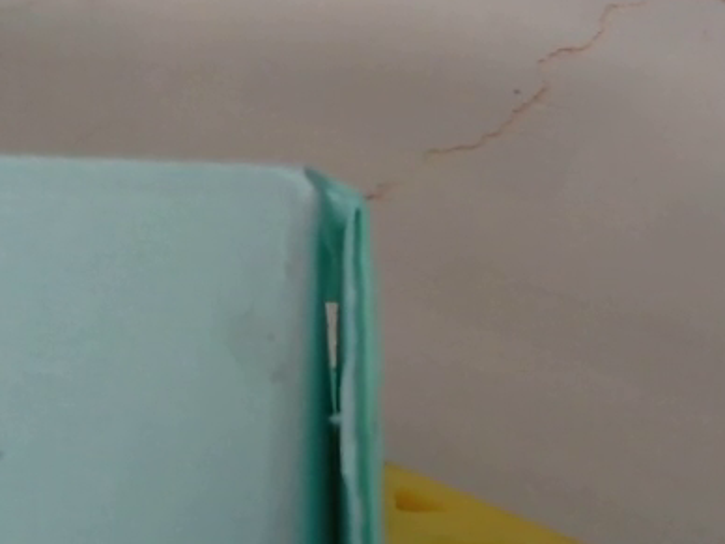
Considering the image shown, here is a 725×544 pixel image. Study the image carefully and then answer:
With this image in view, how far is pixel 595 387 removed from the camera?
151mm

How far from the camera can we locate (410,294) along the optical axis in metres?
0.15

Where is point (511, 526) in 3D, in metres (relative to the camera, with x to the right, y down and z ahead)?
(0.015, 0.025, 0.076)

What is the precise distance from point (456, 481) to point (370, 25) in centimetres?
10.2

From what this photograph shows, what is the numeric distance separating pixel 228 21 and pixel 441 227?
0.07 m

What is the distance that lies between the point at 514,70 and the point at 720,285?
64 millimetres

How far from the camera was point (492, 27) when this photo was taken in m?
0.17

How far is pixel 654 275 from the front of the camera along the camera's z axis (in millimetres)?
157

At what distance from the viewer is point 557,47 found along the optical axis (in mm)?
169

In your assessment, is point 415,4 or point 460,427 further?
point 415,4

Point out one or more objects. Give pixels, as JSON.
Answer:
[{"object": "paper box", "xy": [8, 425]}]

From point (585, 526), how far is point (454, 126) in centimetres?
8.6

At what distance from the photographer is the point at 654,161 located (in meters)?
0.16

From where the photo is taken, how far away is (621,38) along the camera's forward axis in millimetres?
170

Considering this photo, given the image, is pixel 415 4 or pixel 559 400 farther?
pixel 415 4

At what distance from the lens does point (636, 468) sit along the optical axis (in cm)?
14.7

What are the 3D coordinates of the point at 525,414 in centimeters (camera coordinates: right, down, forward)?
(3.2, 2.8, 14.9)

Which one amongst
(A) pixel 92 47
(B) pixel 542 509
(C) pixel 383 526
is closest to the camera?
(C) pixel 383 526
